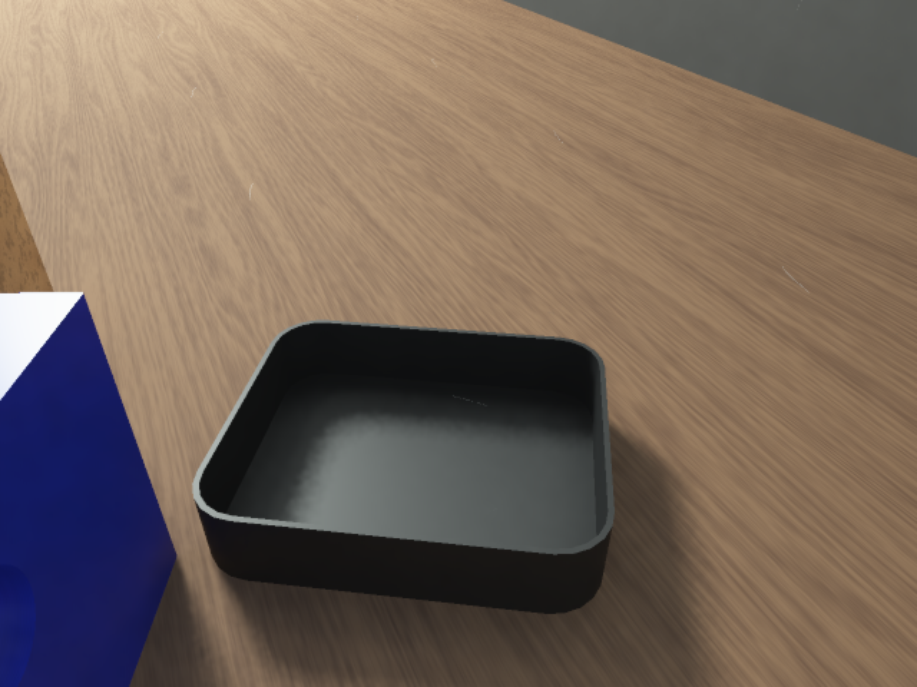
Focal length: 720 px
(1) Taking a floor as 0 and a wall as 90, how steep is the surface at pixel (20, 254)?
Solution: around 90°
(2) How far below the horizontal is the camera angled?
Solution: around 36°
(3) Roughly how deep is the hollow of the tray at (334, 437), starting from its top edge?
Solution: around 2.7 centimetres
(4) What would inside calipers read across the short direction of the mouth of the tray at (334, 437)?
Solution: around 10.3 centimetres
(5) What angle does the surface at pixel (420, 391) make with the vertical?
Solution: around 90°
